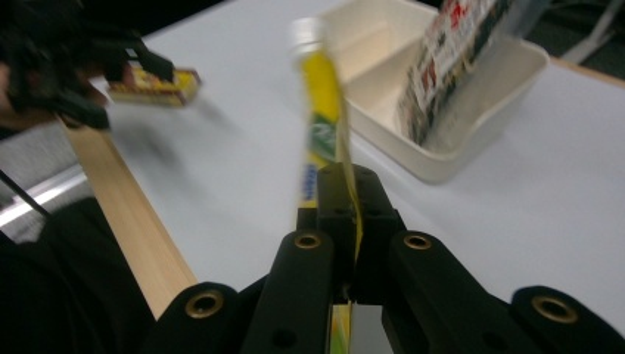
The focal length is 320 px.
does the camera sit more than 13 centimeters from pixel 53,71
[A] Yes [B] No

A

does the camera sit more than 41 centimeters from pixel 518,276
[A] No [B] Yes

A

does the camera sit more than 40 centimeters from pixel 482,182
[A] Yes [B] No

B

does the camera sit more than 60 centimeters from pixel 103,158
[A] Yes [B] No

B

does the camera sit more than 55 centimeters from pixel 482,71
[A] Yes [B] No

B

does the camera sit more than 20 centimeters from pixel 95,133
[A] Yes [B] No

A

